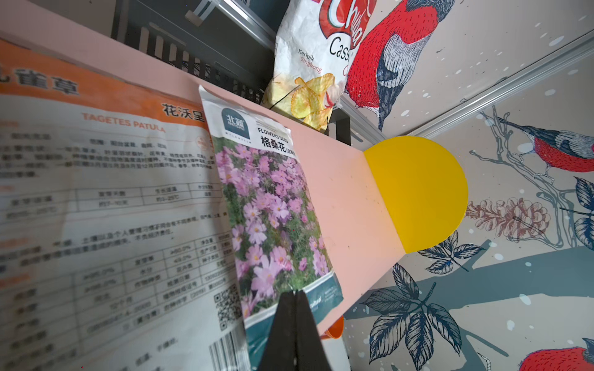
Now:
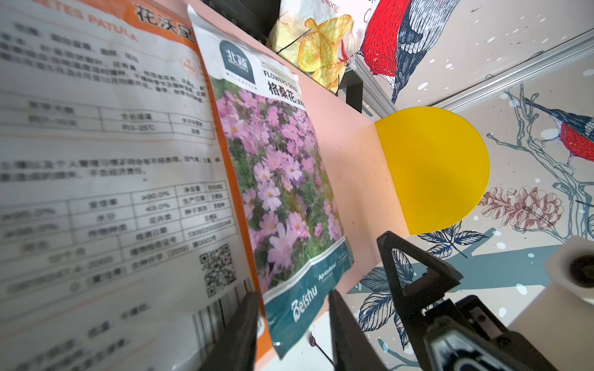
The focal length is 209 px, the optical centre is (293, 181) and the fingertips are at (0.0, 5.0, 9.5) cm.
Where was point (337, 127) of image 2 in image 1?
[327, 162]
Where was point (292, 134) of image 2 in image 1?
[280, 179]
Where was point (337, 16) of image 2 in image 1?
[321, 75]
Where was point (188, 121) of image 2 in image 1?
[202, 187]
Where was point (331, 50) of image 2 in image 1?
[318, 100]
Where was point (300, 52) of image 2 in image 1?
[292, 103]
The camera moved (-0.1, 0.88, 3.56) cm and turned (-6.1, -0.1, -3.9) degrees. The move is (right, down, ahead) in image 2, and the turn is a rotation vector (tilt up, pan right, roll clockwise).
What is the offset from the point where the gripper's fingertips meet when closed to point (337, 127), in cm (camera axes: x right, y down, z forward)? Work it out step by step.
In image 1: (327, 162)
Lens distortion: small, but non-square pixels can throw off triangulation
Depth ~ 24.8 cm
Right of the camera ~ 5.3 cm
Down from the camera ~ -6.0 cm
Offset = (right, down, depth) - fingertips = (5.3, -6.0, 24.8) - (0.0, 5.0, 9.5) = (5.3, -11.0, 15.3) cm
Between the fingers? no
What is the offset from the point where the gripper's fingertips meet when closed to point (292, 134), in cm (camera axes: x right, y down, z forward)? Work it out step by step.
In image 1: (280, 179)
Lens distortion: small, but non-square pixels can throw off triangulation
Depth ~ 15.3 cm
Right of the camera ~ -0.1 cm
Down from the camera ~ -3.2 cm
Offset = (right, down, depth) - fingertips = (-0.1, -3.2, 15.3) - (0.0, 5.0, 9.5) = (-0.1, -8.2, 5.8) cm
Between the fingers? no
